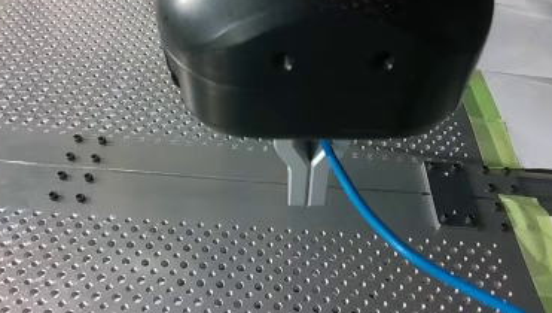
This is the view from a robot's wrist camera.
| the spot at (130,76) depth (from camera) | 26.1 inches |
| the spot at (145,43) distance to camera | 28.2 inches |
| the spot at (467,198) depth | 22.1 inches |
